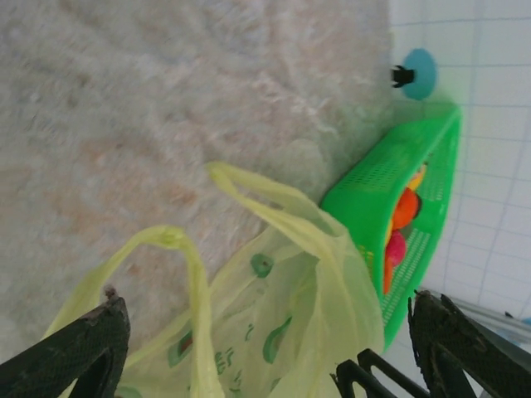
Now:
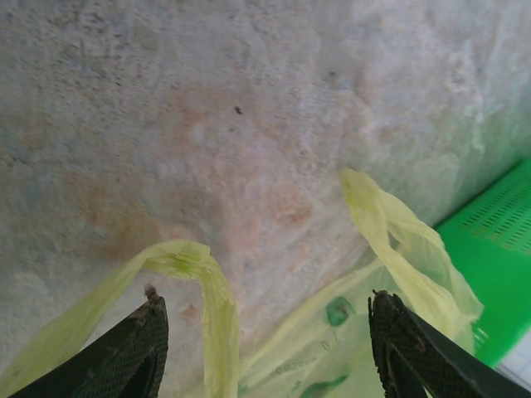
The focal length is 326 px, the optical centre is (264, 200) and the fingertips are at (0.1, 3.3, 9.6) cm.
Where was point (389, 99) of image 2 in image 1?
[218, 118]
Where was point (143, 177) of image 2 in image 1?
[80, 187]
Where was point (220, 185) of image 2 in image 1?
[124, 186]
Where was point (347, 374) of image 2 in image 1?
[290, 315]
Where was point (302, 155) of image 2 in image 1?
[170, 161]
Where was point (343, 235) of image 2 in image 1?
[233, 208]
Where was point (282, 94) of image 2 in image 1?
[141, 133]
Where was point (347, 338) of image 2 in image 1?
[277, 283]
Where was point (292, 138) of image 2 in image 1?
[159, 153]
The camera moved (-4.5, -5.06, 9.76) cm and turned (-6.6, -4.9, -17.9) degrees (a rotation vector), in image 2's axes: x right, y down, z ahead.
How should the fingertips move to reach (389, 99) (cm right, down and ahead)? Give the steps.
Match in image 1: (218, 118)
Lens distortion: small
Without the rotation = (218, 118) rotated by (6.6, 4.9, 17.9) degrees = (279, 71)
Parallax in x = 279 - 389 = -110 px
Pixels from centre = 279 - 264 = 15 px
Depth = (focal length × move right - pixels from centre × move ahead) / parallax = (326 × (-4.5) - 15 × 9.76) / (-110) = (-1467 - 146.4) / (-110) = -1613.4 / (-110) = 14.7 cm
Right of the camera = (x - centre x) × depth / focal length = (389 - 264) × 14.7 / 326 = 5.6 cm
Down from the camera = (y - centre y) × depth / focal length = (99 - 200) × 14.7 / 326 = -4.6 cm
From the fingertips = (right, down, depth) - fingertips = (5.6, -4.6, 14.7) - (0.1, 3.3, 9.6) = (5.5, -7.9, 5.1) cm
Between the fingers? no
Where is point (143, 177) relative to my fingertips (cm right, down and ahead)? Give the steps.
Match in image 1: (80, 187)
Lens distortion: small
Without the rotation = (80, 187) rotated by (6.6, 4.9, 17.9) degrees = (130, 100)
Parallax in y = 100 - 177 = -77 px
Pixels from centre = 100 - 200 = -100 px
Depth = (focal length × move down - pixels from centre × move ahead) / parallax = (326 × (-5.06) - (-100) × 9.76) / (-77) = (-1649.56 - (-976)) / (-77) = -673.56 / (-77) = 8.7 cm
Right of the camera = (x - centre x) × depth / focal length = (143 - 264) × 8.7 / 326 = -3.2 cm
Down from the camera = (y - centre y) × depth / focal length = (177 - 200) × 8.7 / 326 = -0.6 cm
From the fingertips = (right, down, depth) - fingertips = (-3.2, -0.6, 8.7) - (0.1, 3.3, 9.6) = (-3.3, -3.9, -0.9) cm
Between the fingers? no
